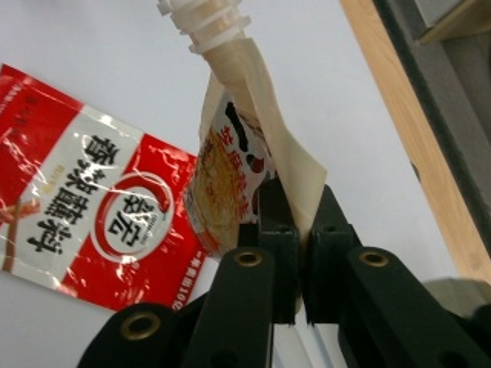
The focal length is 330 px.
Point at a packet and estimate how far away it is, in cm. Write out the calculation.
Location: (63, 212)
Opposite edges: (43, 286), (123, 123)
Apparent size = sqrt((123 - 43)**2 + (286 - 123)**2) = 182 px
Actual size ~ 15.5 cm
Depth = focal length * actual size / apparent size = 330 * 15.5 / 182 = 28.1 cm
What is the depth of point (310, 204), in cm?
8.5
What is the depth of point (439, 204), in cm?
46.7
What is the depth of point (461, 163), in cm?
137.0
